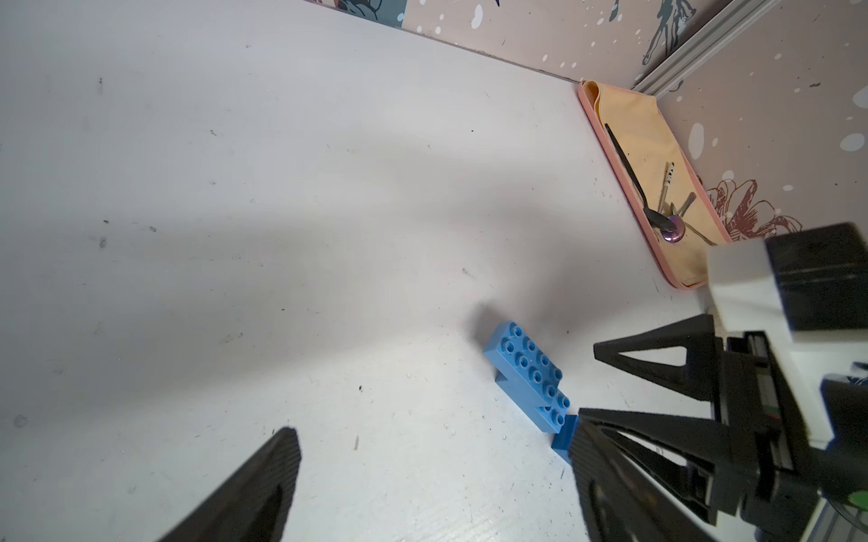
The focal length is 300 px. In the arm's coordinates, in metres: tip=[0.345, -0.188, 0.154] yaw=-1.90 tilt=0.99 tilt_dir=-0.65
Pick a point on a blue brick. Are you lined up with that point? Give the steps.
Blue brick: at (513, 352)
Spot straight below the gripper: (341, 428)
Offset right in the picture: about 0.117 m
Offset up in the picture: about 0.050 m
Picture right, in the arm's axes = (cos(yaw), sin(yaw)) = (cos(-1.90), sin(-1.90)) = (-0.323, -0.946)
Picture up, in the arm's axes = (-sin(yaw), cos(yaw)) = (0.946, -0.323)
Move = offset right * picture right + offset up * picture up = 0.117 * (-0.323, -0.946) + 0.050 * (0.946, -0.323) = (0.010, -0.127) m
Goal = tip + move = (0.345, -0.188) + (0.010, -0.127) = (0.355, -0.315) m
Length of the move = sqrt(0.010^2 + (-0.127)^2) = 0.127 m
Lined up (within 0.02 m)? 0.127 >= 0.02, so no
